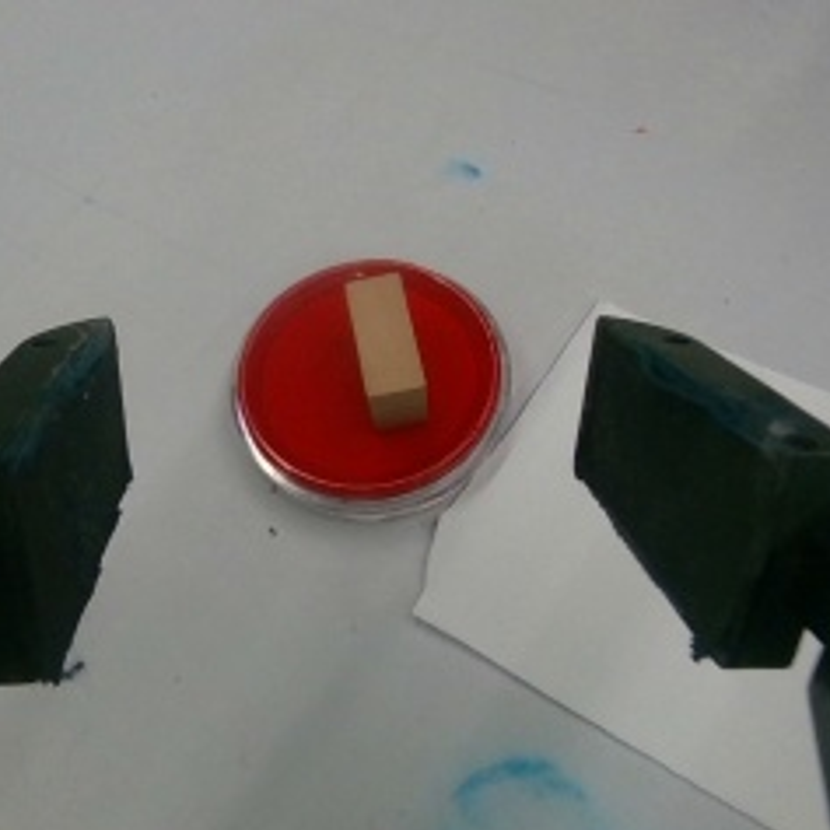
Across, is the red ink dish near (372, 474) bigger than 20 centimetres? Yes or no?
No.
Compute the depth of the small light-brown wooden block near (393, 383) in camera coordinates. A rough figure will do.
19 centimetres.
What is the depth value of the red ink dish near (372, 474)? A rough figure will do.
20 centimetres.
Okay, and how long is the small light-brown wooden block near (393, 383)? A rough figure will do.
4 centimetres.
